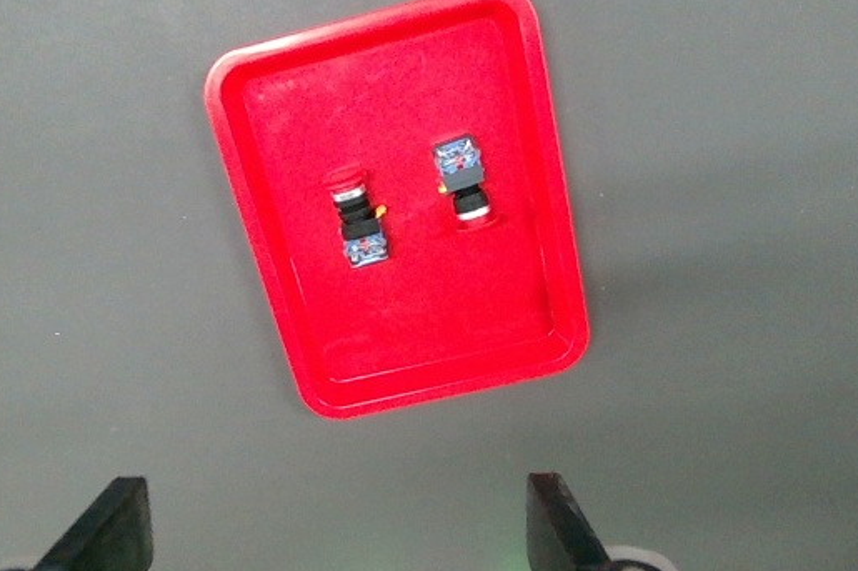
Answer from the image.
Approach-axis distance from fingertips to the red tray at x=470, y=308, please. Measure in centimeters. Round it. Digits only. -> 42
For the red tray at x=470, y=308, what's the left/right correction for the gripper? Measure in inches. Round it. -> right 4
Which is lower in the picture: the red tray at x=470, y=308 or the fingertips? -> the fingertips
